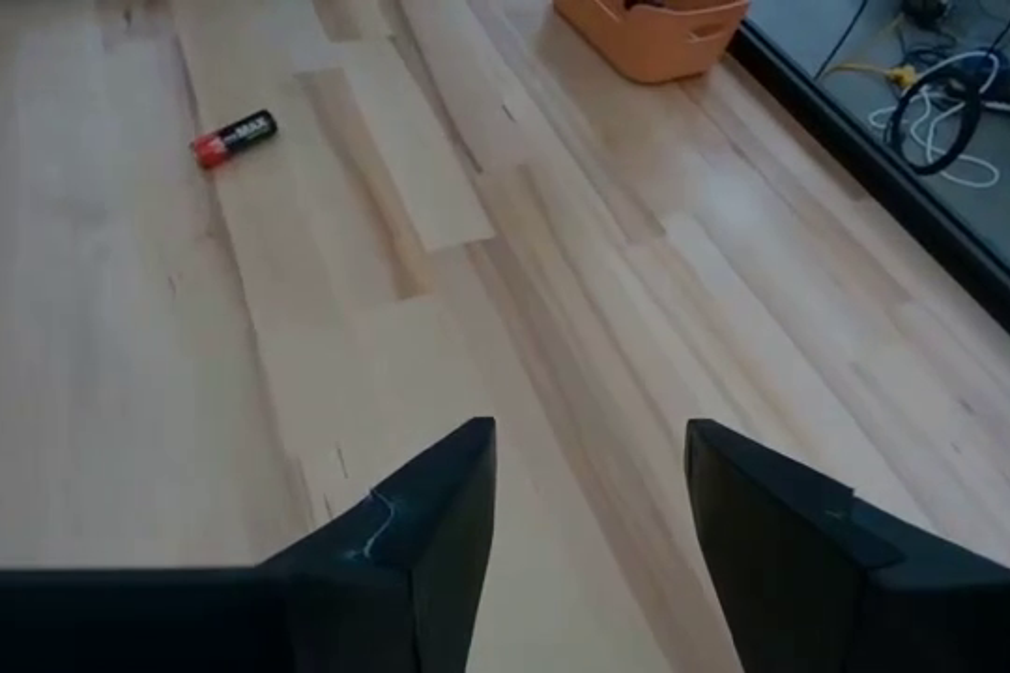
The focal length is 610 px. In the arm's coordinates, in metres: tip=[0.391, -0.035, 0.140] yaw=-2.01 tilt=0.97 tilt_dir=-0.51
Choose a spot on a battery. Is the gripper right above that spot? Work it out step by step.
Battery: at (214, 148)
Going straight down, the gripper lands at: (520, 611)
Offset right in the picture ≈ -0.174 m
Offset up in the picture ≈ 0.231 m
Picture right, in the arm's axes = (cos(yaw), sin(yaw)) = (cos(-2.01), sin(-2.01)) = (-0.425, -0.905)
Picture up, in the arm's axes = (-sin(yaw), cos(yaw)) = (0.905, -0.425)
Move = offset right × picture right + offset up × picture up = -0.174 × (-0.425, -0.905) + 0.231 × (0.905, -0.425) = (0.283, 0.059) m
Target = tip + move = (0.391, -0.035) + (0.283, 0.059) = (0.674, 0.024) m
Distance to move = √(0.283² + 0.059²) = 0.289 m
Lined up (within 0.02 m)? 0.289 ≥ 0.02, so no
